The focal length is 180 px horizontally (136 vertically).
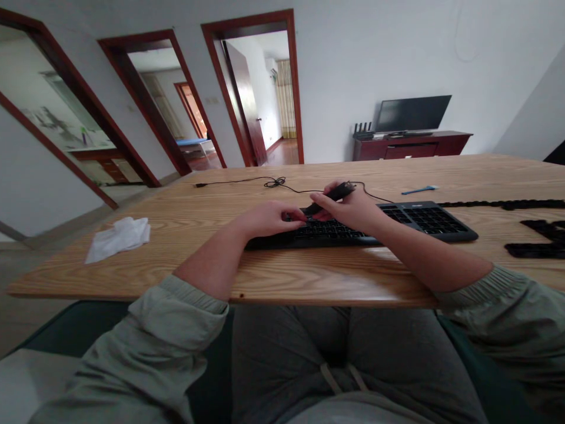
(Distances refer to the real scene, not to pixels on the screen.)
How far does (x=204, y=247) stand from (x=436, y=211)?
45.4 centimetres

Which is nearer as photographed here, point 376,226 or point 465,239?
point 376,226

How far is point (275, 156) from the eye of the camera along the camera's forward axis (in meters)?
4.600

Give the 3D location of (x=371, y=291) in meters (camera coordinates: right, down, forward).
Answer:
(0.125, 0.146, 0.249)

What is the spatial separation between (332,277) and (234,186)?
514 mm

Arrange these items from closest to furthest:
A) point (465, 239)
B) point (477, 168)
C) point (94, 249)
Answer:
point (465, 239) < point (94, 249) < point (477, 168)

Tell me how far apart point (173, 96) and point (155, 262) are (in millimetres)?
6857

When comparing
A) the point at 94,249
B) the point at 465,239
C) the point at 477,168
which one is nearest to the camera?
the point at 465,239

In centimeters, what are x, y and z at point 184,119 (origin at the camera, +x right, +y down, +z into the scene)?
(-282.0, -350.5, 530.4)

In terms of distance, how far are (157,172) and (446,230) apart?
3.291 metres

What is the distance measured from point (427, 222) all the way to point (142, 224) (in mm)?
641

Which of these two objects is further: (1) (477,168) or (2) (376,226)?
(1) (477,168)

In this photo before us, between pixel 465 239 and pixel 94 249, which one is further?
pixel 94 249

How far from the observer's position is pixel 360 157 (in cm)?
218.8

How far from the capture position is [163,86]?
4.725 meters

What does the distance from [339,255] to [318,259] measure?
0.036 m

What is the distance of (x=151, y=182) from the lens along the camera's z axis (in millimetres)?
2643

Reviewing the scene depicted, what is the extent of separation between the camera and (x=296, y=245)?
1.136 feet

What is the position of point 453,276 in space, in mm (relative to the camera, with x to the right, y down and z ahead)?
(192, 95, 196)

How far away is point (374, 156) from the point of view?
2156mm

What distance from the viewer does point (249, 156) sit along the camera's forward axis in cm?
279.8

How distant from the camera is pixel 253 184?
2.132 ft

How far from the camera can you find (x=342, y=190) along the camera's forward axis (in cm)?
26.4
